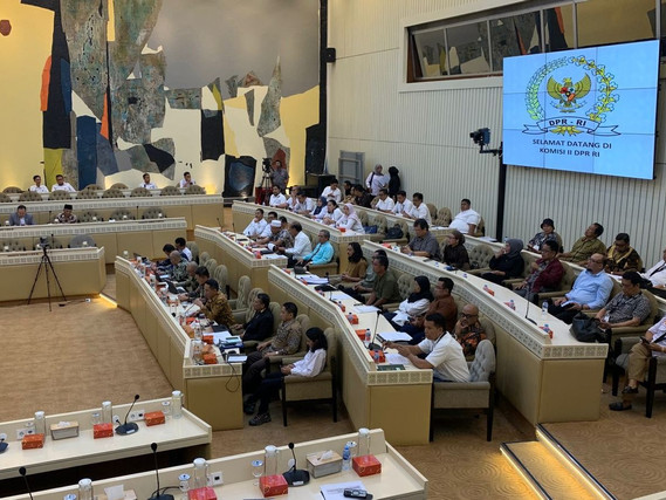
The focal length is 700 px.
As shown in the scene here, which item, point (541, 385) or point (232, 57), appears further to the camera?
point (232, 57)

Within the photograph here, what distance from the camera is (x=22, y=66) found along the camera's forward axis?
17.1 m

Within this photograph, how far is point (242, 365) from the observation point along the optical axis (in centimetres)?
683

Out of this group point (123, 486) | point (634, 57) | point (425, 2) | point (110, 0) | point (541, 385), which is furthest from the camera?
point (110, 0)

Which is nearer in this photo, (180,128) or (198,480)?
(198,480)

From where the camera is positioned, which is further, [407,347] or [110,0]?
[110,0]

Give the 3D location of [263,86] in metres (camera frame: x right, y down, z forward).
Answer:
(-1.91, -4.53, 19.31)

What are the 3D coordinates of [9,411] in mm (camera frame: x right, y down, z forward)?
(-3299, 1650, 7145)

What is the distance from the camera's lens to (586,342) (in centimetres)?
591

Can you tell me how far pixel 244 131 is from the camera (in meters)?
19.2

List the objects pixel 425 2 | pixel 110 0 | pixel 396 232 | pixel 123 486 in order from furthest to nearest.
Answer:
pixel 110 0, pixel 425 2, pixel 396 232, pixel 123 486

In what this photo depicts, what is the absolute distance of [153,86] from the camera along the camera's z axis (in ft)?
59.6

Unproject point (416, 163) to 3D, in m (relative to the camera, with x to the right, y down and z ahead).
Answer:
(1.86, -1.94, 15.64)

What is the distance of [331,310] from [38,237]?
709cm

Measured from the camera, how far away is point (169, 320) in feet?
24.9

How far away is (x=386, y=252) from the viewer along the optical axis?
32.6 feet

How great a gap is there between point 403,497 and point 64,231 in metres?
10.2

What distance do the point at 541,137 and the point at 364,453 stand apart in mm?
7864

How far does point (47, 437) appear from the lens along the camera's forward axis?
4.95 metres

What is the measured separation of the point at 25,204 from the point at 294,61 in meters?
8.65

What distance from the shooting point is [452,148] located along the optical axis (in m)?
14.2

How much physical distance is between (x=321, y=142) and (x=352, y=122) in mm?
1845

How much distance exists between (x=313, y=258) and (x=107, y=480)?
6999 mm
